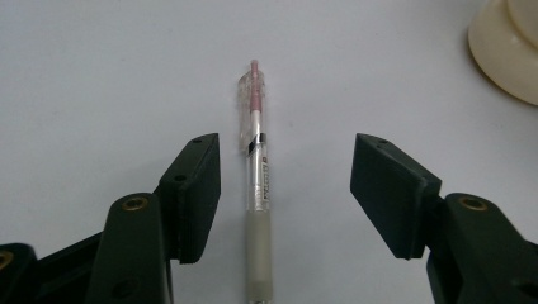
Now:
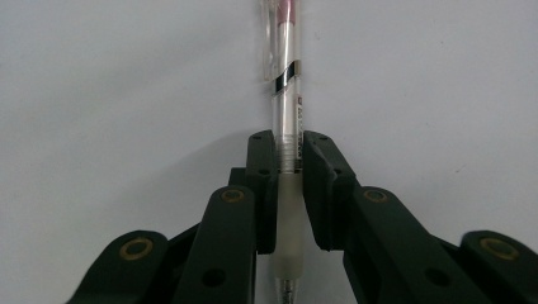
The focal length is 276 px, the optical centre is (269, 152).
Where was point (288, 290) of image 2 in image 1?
out of view
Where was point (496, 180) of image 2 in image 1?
hidden
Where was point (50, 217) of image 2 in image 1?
[54, 230]
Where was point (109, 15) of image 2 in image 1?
[149, 90]
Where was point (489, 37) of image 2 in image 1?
[404, 138]
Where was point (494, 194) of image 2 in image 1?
hidden
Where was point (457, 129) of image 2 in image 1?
hidden
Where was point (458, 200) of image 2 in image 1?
hidden
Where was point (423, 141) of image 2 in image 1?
hidden
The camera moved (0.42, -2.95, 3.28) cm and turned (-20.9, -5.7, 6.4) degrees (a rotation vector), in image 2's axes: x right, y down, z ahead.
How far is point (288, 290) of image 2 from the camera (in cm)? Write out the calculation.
Same point in image 1: out of view, so can't triangulate
Depth by eye ≈ 9.2 cm
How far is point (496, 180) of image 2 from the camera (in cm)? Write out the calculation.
Same point in image 1: hidden, so can't triangulate
Depth by eye ≈ 11.1 cm
